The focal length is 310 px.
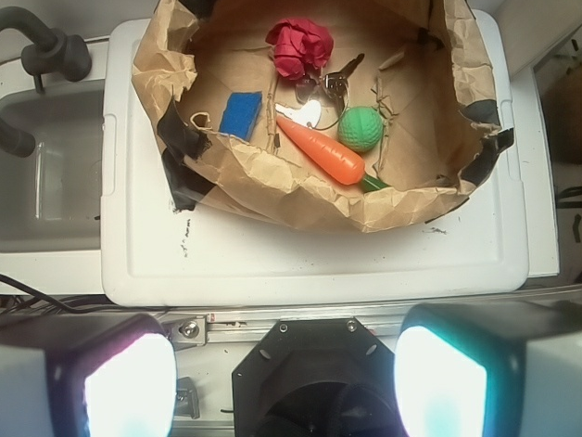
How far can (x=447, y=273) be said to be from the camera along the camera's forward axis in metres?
0.289

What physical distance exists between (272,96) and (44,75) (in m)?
0.253

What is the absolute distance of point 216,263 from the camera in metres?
0.283

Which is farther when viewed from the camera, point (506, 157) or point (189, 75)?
point (506, 157)

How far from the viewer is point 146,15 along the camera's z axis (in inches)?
11.86

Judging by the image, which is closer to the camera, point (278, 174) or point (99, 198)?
point (278, 174)

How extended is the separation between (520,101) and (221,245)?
1.109 feet

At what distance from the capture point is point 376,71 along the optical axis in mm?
306

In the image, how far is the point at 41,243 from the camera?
0.285 m

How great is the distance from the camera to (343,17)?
0.990 feet

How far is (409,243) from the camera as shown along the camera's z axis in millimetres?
290

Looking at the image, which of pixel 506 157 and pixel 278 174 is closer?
pixel 278 174

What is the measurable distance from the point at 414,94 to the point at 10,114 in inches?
16.93

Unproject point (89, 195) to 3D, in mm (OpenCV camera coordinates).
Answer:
(-203, -24, 292)

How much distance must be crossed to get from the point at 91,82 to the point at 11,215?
0.164m

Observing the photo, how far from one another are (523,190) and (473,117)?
147 mm

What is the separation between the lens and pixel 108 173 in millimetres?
286

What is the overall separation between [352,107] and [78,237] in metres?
0.302

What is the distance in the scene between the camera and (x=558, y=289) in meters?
0.292

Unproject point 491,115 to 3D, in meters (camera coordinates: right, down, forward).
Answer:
(0.135, -0.069, 0.203)

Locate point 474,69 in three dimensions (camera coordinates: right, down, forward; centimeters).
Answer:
(12.6, -10.2, 20.5)
